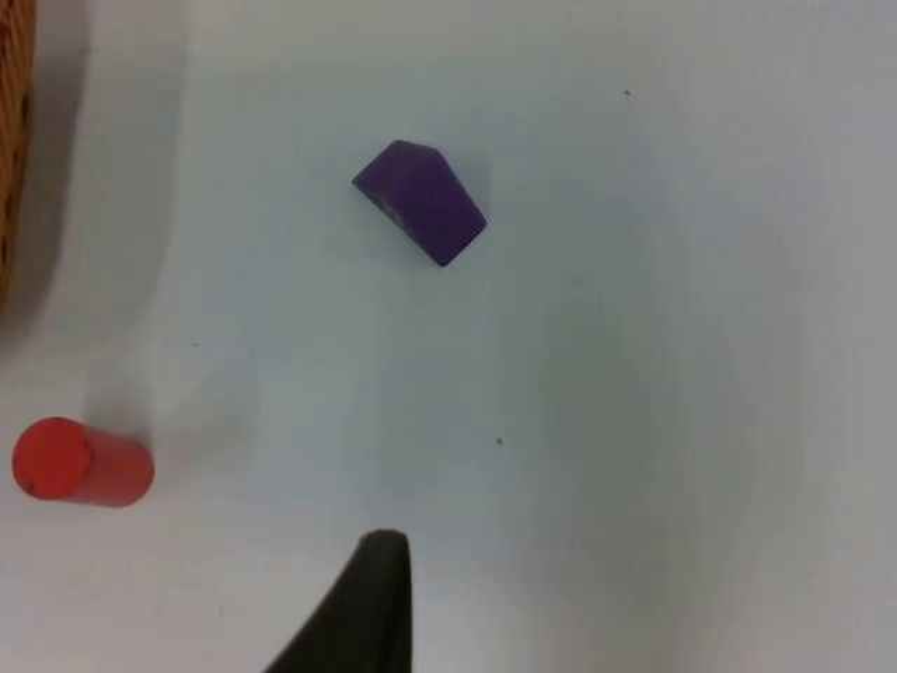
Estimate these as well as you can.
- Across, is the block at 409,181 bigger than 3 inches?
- no
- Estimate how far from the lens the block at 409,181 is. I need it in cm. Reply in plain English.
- The depth of the block at 409,181 is 35 centimetres.
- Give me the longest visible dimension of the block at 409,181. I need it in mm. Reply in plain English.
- Tip to tip, the block at 409,181 measures about 57 millimetres.
